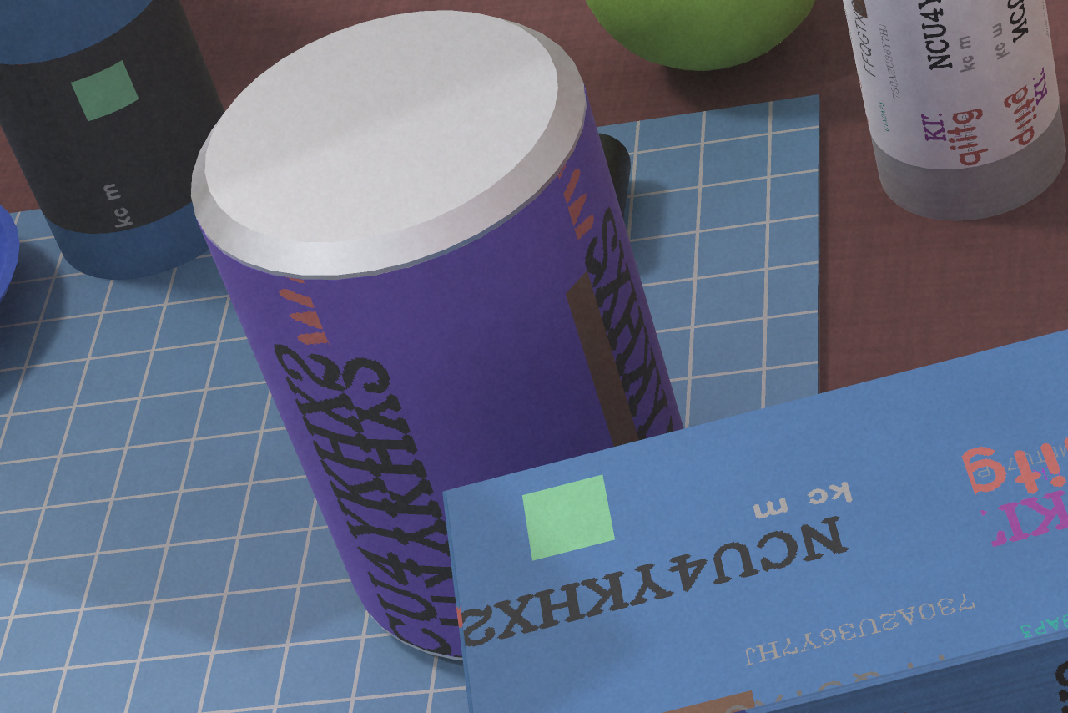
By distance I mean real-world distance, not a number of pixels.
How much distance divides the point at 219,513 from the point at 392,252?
14.2 centimetres

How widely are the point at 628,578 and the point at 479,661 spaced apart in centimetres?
2.6

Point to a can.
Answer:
(429, 282)

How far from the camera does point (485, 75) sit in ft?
1.565

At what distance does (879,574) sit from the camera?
0.387 m

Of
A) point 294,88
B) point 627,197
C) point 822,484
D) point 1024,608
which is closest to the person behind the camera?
point 1024,608

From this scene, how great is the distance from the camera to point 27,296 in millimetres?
650

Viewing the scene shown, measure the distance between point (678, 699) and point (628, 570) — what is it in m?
0.028

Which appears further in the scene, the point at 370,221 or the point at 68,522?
the point at 68,522

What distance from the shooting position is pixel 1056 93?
585mm

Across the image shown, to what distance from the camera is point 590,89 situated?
66.0 cm

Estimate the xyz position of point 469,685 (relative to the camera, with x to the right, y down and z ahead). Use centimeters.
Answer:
(-1.0, 4.9, 39.1)

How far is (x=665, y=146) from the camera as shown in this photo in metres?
0.631

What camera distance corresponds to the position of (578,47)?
675mm

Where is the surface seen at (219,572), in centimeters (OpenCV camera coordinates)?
(-6.7, 4.6, 56.1)

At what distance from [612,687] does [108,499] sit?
0.753 ft

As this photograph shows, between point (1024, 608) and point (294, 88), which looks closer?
point (1024, 608)

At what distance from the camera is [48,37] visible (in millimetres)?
597
